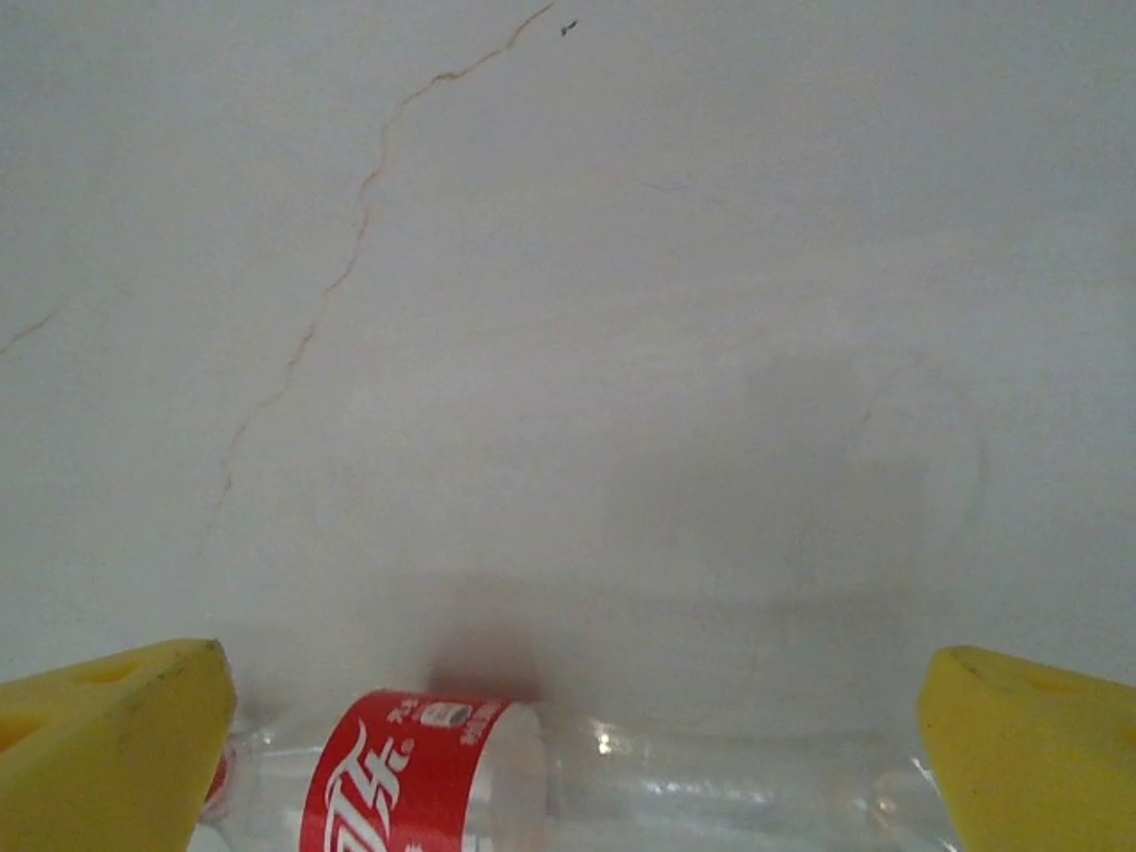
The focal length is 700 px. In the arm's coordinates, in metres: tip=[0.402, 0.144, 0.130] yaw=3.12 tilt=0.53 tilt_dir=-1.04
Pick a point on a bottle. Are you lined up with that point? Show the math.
Bottle: pixel (400, 773)
Where the gripper would land: (687, 533)
Error right in the picture ~ -0.065 m
Error up in the picture ~ -0.055 m
Picture right, in the arm's axes = (cos(yaw), sin(yaw)) = (cos(3.12), sin(3.12)) = (-1.000, 0.022)
Picture up, in the arm's axes = (-sin(yaw), cos(yaw)) = (-0.022, -1.000)
Move = error right * picture right + error up * picture up = -0.065 * (-1.000, 0.022) + (-0.055) * (-0.022, -1.000) = (0.066, 0.054) m
Goal = tip + move = (0.402, 0.144) + (0.066, 0.054) = (0.468, 0.198) m
Distance to move = sqrt(0.066**2 + 0.054**2) = 0.085 m
Lined up (within 0.02 m)? 0.085 >= 0.02, so no
